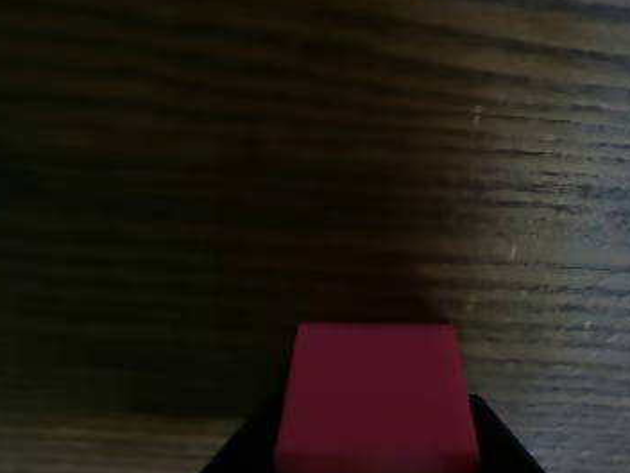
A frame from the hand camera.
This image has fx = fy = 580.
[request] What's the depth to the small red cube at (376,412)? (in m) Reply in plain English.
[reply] The small red cube at (376,412) has a depth from the camera of 0.078 metres.
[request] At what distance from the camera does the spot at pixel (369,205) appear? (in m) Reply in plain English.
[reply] Seen from the camera, the spot at pixel (369,205) lies at a depth of 0.088 metres.
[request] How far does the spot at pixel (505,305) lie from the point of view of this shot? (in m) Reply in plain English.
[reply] The distance between the camera and the spot at pixel (505,305) comes out to 0.094 metres.
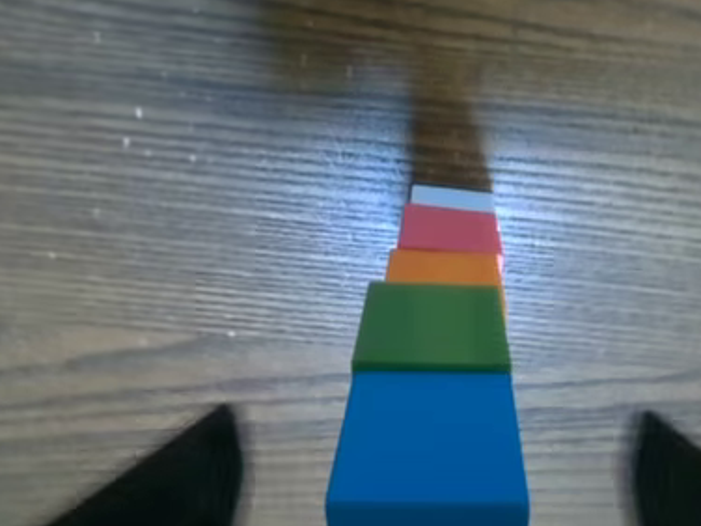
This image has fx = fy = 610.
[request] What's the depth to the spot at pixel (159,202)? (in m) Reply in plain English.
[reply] The spot at pixel (159,202) has a depth from the camera of 0.207 metres.
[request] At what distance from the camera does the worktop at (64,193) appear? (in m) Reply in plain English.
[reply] Seen from the camera, the worktop at (64,193) lies at a depth of 0.210 metres.
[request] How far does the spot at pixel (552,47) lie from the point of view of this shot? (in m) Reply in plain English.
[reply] The distance between the camera and the spot at pixel (552,47) comes out to 0.169 metres.
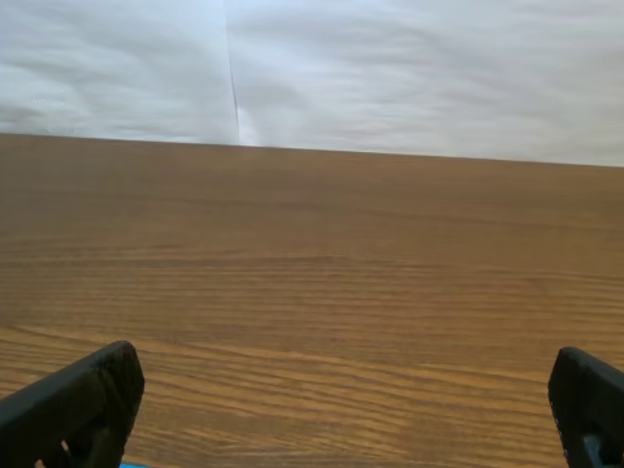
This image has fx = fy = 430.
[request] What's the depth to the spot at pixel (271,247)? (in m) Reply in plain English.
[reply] The spot at pixel (271,247) has a depth from the camera of 0.440 metres.
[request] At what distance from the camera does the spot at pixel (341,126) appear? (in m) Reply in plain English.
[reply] Seen from the camera, the spot at pixel (341,126) lies at a depth of 0.622 metres.
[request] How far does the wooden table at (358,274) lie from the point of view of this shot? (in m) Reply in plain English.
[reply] The distance between the camera and the wooden table at (358,274) comes out to 0.400 metres.
